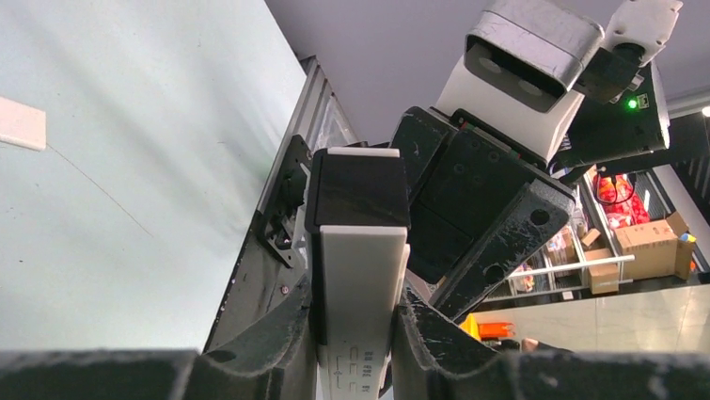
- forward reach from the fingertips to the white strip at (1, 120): 12.7 centimeters
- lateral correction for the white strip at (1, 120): Left by 22.0 centimeters
